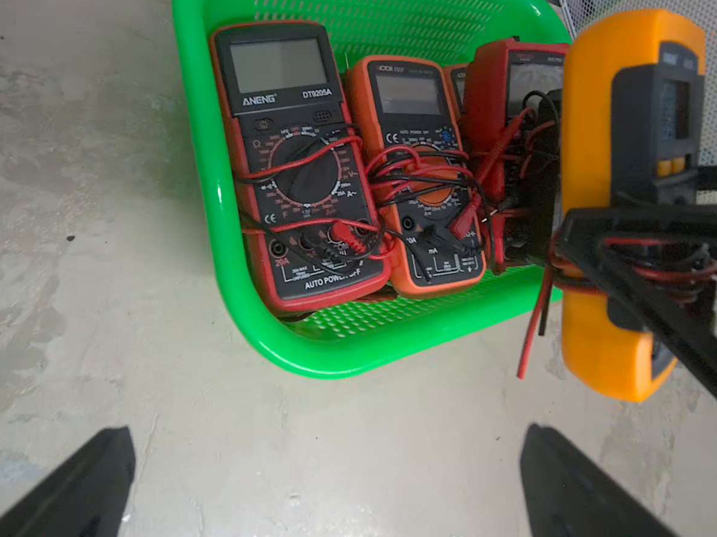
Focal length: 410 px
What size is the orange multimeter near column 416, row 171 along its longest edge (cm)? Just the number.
16.8
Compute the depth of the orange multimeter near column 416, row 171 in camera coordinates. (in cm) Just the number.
28.5
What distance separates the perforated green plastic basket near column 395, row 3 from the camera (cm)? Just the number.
33.8
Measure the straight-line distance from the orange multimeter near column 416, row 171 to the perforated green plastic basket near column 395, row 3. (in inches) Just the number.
5.7
